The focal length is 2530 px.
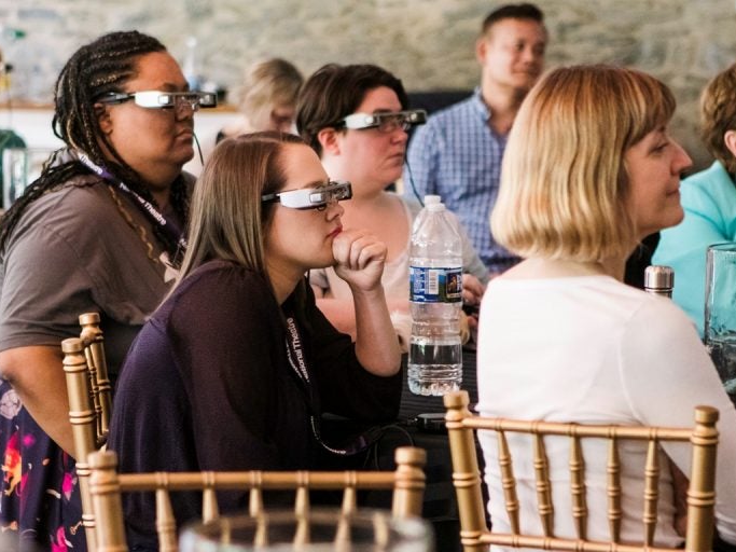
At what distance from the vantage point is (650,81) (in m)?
3.51

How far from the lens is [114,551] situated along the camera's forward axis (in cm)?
276

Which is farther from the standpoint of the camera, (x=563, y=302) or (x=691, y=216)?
(x=691, y=216)

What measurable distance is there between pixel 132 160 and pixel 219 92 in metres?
10.1

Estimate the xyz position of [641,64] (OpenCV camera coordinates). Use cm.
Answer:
(154, -119, 1424)

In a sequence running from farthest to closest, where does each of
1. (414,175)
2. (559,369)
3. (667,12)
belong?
(667,12) → (414,175) → (559,369)

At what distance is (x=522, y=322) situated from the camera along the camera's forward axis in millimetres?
3358

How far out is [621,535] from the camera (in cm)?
323

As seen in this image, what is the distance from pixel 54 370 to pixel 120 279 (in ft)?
0.86

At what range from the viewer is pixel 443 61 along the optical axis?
14.9m

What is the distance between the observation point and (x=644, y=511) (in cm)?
307

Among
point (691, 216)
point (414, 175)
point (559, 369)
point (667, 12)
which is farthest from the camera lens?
point (667, 12)

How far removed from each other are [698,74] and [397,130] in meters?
7.81

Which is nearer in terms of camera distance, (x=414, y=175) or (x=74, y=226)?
(x=74, y=226)

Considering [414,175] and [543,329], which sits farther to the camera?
[414,175]

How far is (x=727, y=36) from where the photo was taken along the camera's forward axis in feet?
45.4

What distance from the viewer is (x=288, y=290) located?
4.32 metres

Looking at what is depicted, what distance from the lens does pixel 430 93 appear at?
14.7 m

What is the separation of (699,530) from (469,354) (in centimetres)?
259

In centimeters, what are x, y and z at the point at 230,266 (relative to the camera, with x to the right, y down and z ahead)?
(-22, -1, 397)

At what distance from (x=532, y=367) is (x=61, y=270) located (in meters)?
1.72

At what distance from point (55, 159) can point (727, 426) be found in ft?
7.96

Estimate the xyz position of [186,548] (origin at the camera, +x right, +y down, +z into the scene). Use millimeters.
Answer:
(-117, 175, 1634)
